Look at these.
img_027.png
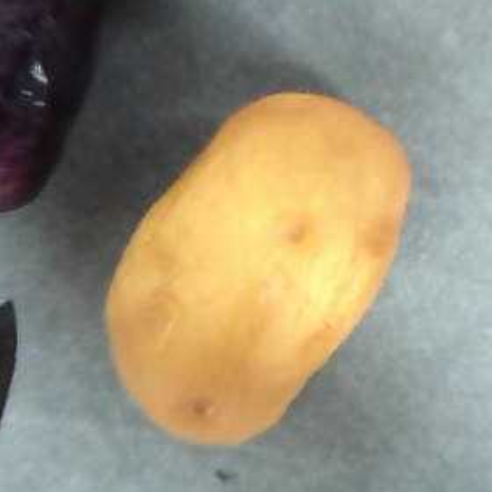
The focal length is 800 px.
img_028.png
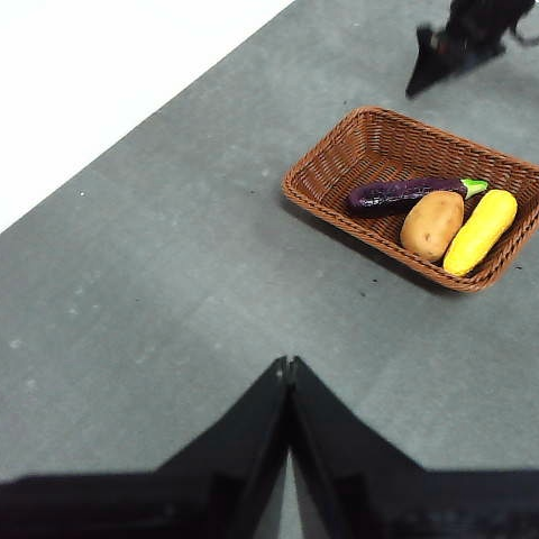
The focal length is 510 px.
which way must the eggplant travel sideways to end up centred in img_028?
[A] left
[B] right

A

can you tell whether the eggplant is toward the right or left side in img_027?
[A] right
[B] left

B

